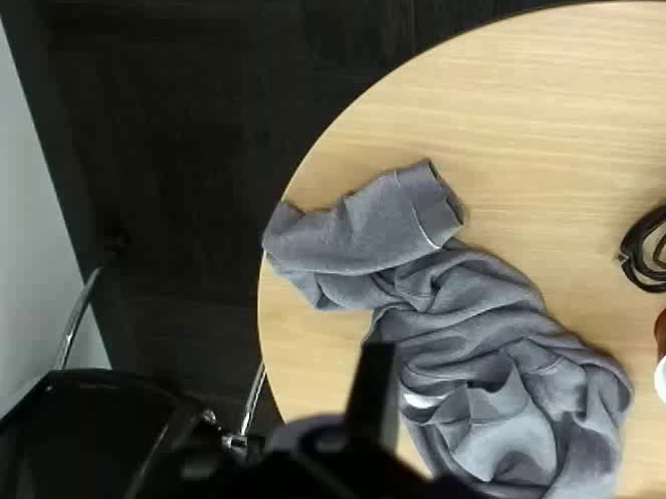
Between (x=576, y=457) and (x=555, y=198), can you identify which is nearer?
(x=555, y=198)

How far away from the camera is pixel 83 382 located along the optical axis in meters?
1.572

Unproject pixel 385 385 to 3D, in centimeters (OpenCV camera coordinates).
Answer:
(1.0, 2.5, 13.5)

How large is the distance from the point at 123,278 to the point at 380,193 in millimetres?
1317

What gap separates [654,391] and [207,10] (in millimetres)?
1166

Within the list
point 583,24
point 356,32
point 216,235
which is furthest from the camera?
point 216,235

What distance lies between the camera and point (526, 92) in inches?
28.81

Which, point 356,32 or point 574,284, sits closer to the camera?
point 574,284

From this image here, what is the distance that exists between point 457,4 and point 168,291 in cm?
103.0

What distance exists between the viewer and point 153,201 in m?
1.844

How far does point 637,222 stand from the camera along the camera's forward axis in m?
0.717

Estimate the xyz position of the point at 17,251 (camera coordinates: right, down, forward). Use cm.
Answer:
(-65.8, 0.8, 170.7)

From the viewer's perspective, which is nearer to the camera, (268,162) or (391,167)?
(391,167)

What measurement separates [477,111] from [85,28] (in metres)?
1.179

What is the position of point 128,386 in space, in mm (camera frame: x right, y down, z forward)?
(-400, 274, 1547)

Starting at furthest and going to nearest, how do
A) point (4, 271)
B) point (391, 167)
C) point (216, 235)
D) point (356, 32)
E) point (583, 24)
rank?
point (216, 235) → point (4, 271) → point (356, 32) → point (391, 167) → point (583, 24)

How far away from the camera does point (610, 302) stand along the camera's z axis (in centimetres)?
80.5

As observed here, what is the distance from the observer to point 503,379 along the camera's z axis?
0.792m

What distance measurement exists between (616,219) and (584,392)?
204 mm

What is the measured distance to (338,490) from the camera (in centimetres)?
10.4

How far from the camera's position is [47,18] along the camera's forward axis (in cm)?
170.4

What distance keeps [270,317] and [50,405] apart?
77.0cm

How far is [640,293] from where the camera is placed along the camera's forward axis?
30.98 inches
